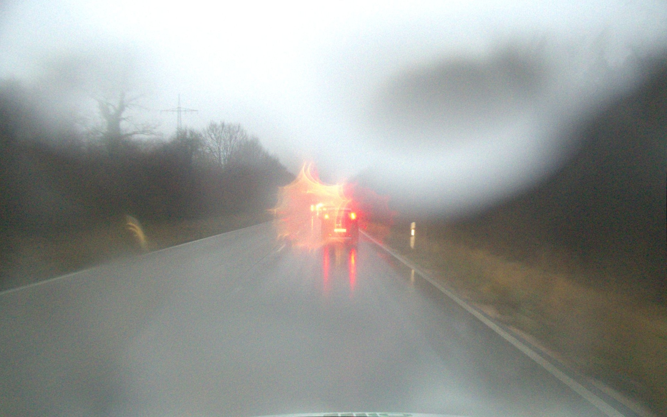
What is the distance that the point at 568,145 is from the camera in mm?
18689

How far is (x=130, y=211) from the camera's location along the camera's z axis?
27.7 meters

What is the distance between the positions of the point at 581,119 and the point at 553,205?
4419 millimetres

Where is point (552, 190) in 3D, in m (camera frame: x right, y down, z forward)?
(6.65, -0.43, 17.45)

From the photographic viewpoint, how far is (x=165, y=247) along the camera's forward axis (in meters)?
19.7

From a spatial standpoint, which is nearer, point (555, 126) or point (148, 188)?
point (555, 126)

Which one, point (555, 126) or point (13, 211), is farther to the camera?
point (555, 126)

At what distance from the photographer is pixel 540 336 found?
6929 mm

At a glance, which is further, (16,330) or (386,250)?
(386,250)

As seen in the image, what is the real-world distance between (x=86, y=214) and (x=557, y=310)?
20250 millimetres

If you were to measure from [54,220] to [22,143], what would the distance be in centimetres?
280

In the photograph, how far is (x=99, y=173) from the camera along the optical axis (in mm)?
23854

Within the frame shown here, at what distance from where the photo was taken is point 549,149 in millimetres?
17784

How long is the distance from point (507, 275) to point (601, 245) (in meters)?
4.91

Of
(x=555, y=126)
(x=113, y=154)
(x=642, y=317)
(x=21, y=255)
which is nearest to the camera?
(x=642, y=317)

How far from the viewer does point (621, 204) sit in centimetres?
1390

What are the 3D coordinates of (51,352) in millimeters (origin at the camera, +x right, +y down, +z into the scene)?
(-3054, 1493, 5966)

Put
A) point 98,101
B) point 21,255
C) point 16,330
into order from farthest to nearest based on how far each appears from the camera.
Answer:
point 98,101 → point 21,255 → point 16,330

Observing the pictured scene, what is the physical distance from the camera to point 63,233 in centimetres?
2020

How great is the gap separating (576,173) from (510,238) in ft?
14.4

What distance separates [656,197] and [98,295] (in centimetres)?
1085

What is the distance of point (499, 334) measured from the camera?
6.99 metres

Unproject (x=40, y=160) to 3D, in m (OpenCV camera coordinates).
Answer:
(-10.18, -1.44, 19.10)
